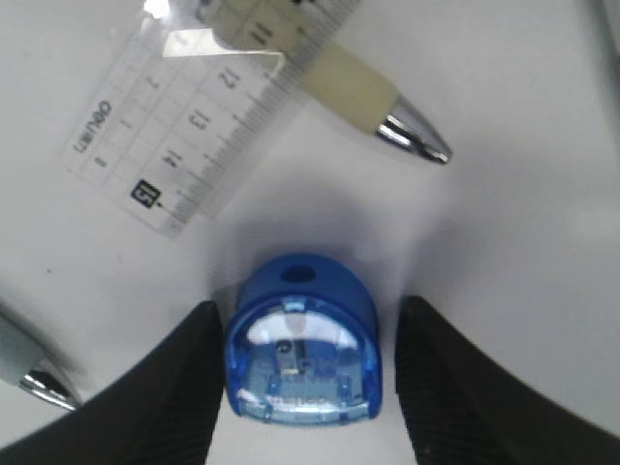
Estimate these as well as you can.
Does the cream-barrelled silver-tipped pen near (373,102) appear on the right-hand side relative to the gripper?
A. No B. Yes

B

